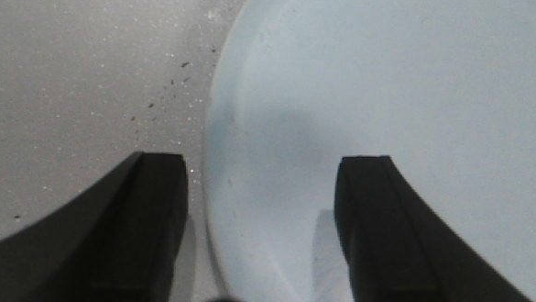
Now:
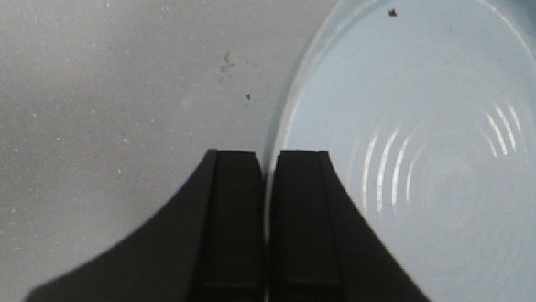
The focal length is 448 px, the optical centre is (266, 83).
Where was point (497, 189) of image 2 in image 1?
out of view
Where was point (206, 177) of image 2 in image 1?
on the gripper
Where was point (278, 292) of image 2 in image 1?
on the gripper
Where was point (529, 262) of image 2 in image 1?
out of view
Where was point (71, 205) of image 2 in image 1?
out of view
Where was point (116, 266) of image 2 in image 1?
on the gripper
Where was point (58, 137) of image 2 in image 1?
out of view
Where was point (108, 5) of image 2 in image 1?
out of view
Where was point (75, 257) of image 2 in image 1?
out of view
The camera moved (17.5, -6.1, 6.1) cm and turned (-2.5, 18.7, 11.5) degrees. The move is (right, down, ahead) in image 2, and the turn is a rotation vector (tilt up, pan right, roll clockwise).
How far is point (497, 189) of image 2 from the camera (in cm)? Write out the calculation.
Same point in image 1: out of view, so can't triangulate
Depth by eye ≈ 17.7 cm
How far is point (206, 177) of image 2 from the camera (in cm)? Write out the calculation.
Same point in image 1: it moves with the camera, so can't triangulate
Depth by eye ≈ 10.1 cm
